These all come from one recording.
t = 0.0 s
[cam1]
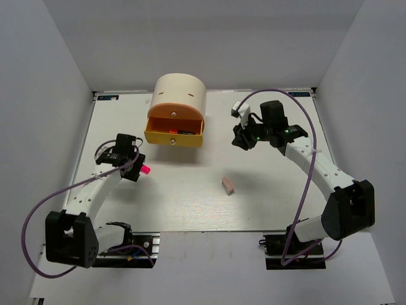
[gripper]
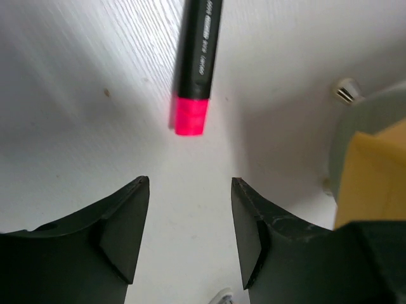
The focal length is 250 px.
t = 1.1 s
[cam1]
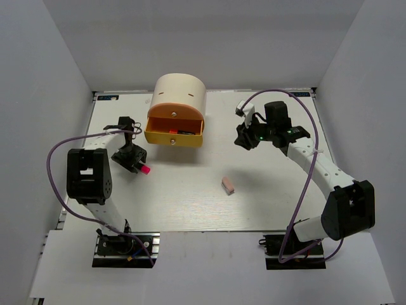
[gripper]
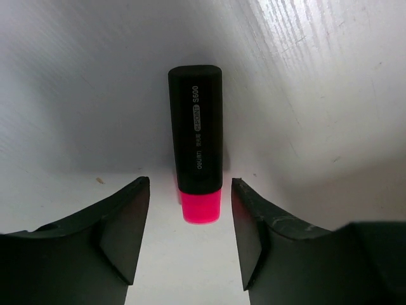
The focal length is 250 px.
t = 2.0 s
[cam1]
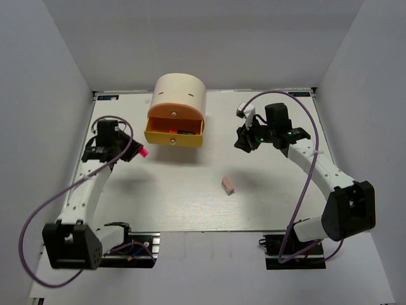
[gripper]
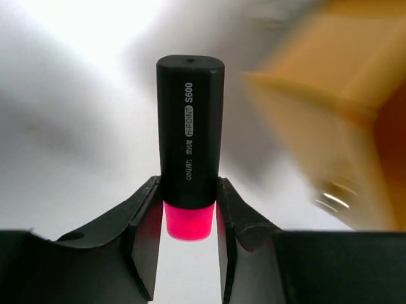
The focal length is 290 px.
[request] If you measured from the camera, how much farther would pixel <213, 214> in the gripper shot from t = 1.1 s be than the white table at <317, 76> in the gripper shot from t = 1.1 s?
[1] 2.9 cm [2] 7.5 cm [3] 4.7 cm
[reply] 3
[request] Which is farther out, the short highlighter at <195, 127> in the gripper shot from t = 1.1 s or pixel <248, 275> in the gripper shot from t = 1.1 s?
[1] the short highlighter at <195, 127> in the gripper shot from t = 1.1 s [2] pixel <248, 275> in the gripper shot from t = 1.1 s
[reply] 1
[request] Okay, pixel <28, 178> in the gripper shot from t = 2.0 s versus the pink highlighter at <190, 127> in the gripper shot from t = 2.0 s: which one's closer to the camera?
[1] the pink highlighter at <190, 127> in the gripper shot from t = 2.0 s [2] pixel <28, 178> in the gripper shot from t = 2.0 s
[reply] 1
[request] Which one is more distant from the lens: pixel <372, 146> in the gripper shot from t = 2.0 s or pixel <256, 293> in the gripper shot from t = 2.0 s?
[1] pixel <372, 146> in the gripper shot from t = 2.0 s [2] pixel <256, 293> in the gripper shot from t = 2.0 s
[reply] 1
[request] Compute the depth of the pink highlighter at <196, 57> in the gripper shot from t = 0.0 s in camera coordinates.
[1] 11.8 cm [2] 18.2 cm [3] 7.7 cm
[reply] 2
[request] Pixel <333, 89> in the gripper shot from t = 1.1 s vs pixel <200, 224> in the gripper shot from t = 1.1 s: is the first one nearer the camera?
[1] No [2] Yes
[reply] 2
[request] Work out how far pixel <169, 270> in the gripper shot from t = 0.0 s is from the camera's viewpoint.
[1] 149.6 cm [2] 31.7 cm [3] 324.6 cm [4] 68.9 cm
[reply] 2
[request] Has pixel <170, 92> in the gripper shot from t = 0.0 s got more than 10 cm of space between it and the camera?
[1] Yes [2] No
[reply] 1
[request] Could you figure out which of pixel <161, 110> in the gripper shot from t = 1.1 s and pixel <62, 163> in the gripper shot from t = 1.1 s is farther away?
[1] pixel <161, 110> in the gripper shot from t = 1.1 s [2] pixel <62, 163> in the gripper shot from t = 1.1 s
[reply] 2
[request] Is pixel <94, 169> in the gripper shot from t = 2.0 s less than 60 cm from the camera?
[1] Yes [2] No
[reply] 1
